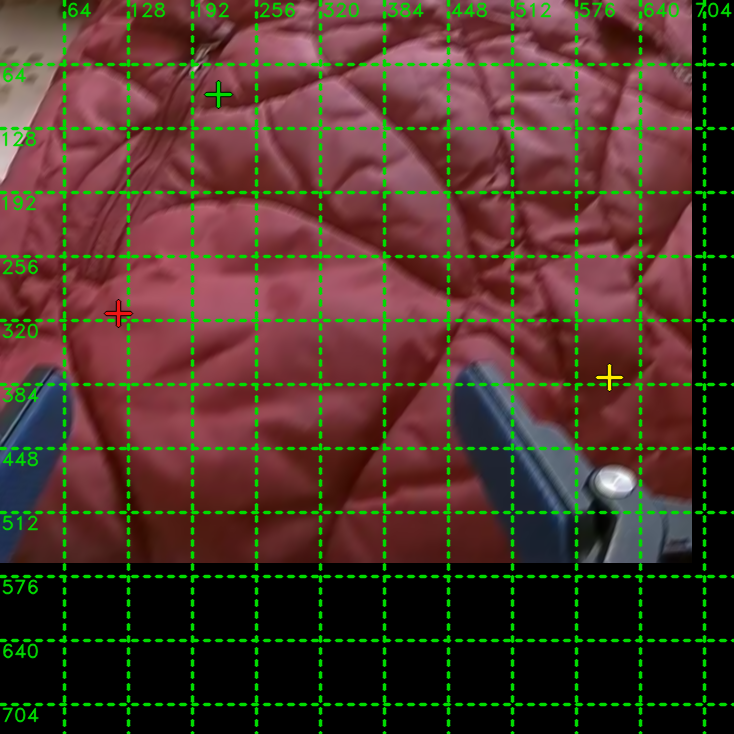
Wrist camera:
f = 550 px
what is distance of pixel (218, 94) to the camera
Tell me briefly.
Pixel (218, 94) has a depth from the camera of 24.9 centimetres.
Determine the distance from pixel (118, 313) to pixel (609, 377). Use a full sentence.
Measured in 3D, the distance from pixel (118, 313) to pixel (609, 377) is 18.0 centimetres.
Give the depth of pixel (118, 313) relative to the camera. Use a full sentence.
As far as I can tell, pixel (118, 313) is 19.4 centimetres from the camera.
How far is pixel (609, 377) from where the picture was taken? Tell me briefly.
Pixel (609, 377) appears at a camera distance of 18.4 centimetres.
